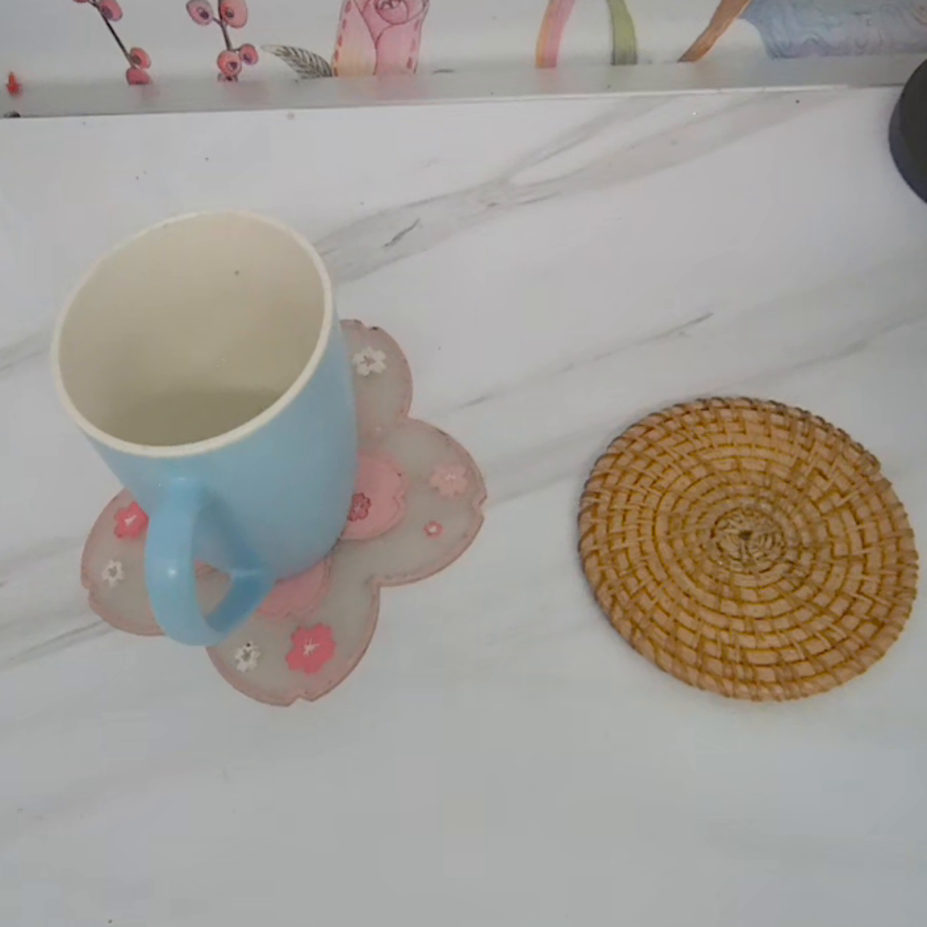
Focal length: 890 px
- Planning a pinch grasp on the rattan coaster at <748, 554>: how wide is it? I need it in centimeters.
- Approximately 10.7 cm.
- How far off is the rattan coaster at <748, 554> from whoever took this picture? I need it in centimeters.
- Approximately 30.0 cm.
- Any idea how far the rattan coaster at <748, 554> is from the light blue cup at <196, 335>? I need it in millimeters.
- Approximately 199 mm.
